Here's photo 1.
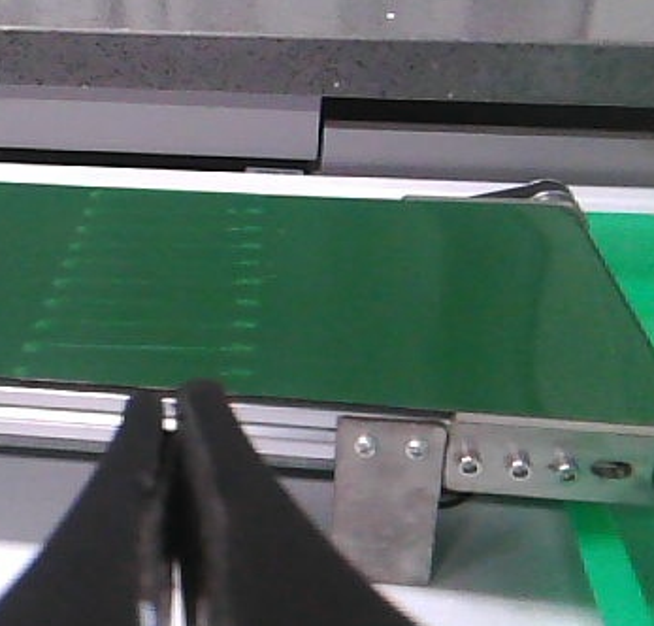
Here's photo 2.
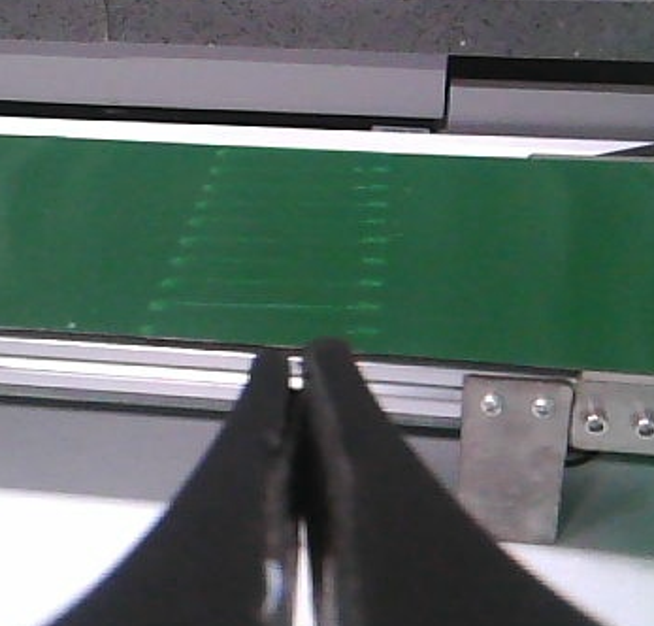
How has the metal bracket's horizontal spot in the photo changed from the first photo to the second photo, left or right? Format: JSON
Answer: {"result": "right"}
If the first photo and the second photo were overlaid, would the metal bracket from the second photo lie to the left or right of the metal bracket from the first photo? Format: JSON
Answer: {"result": "right"}
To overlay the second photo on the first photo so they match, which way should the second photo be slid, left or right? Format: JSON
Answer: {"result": "left"}
